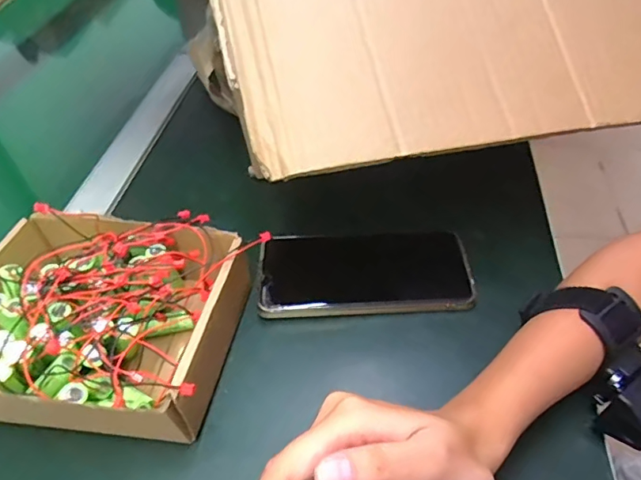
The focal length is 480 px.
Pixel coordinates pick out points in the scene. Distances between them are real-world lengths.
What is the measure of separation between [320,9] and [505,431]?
28.9 centimetres

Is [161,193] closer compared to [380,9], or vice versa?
[380,9]

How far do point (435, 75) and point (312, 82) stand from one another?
8.3 centimetres

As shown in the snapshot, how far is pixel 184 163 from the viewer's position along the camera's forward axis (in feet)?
1.699

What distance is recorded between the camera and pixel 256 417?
12.41 inches

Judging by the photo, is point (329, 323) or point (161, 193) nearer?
point (329, 323)

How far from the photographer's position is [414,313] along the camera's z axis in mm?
355

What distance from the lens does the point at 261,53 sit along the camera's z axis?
0.327 metres

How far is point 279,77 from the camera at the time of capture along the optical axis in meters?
0.323

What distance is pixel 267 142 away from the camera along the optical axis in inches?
12.01

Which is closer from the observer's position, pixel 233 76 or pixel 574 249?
pixel 233 76

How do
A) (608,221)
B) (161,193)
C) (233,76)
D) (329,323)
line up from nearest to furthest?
(233,76) < (329,323) < (161,193) < (608,221)

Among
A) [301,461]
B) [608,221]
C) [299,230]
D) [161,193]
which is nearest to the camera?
[301,461]

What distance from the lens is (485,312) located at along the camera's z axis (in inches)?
13.89

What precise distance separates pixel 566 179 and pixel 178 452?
63.51 inches

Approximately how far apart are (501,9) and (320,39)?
13.7 centimetres

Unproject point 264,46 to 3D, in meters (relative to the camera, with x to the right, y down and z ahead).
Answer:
(-0.034, -0.125, 0.328)

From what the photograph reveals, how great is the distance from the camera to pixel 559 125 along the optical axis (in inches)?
12.61

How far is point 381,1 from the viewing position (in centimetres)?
34.1

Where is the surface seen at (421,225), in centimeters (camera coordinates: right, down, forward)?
(8.8, -1.2, 40.8)

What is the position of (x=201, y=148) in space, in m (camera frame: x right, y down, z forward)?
(-0.120, -0.094, 0.522)

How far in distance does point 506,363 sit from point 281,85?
221 millimetres

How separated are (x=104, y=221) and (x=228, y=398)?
0.157 m
